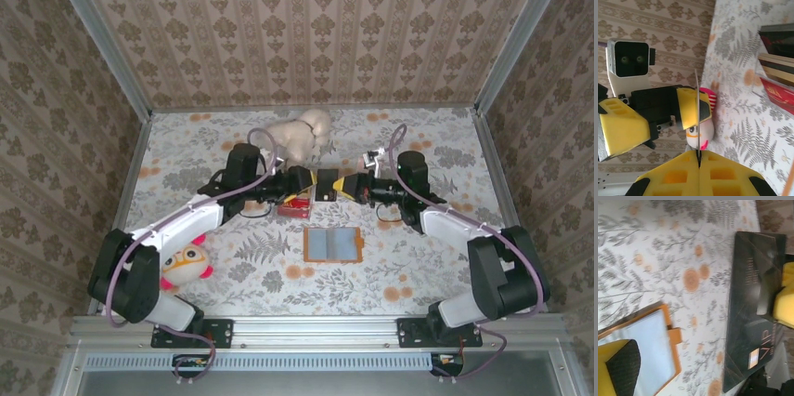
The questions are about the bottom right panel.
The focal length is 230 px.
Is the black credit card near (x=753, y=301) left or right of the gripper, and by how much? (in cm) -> 1.8 cm right
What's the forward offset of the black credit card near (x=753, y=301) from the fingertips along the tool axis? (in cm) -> 3.6 cm
